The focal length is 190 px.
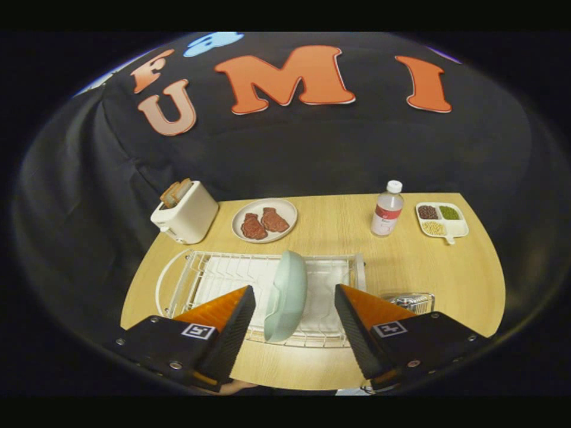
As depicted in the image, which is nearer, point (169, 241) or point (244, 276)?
point (244, 276)

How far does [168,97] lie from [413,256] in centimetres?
89.5

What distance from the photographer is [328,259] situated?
430 millimetres

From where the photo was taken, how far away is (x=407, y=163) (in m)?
0.52

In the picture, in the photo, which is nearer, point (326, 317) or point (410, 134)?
point (326, 317)

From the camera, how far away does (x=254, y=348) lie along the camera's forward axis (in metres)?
0.31

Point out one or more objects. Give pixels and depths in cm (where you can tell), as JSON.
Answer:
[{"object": "white toaster", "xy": [185, 213], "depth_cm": 50.5}, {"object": "pale green plate", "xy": [286, 294]}, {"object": "white wire dish rack", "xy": [212, 274]}, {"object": "clear bottle", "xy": [388, 209]}, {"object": "shiny metal mesh basket", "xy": [415, 300]}]

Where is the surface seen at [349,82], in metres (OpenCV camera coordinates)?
(0.158, -0.385, 0.361)

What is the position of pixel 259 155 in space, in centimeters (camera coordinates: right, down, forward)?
(-8.5, -21.6, 59.5)

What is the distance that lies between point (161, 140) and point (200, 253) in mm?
519

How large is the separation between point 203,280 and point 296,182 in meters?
0.46

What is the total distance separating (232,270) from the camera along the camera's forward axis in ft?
1.54

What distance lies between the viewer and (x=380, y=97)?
1.241 feet

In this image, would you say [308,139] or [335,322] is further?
[308,139]

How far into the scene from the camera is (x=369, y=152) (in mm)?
525

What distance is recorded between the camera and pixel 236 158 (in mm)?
614

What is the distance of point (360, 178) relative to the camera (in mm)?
602

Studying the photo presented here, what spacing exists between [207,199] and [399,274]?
2.025 feet
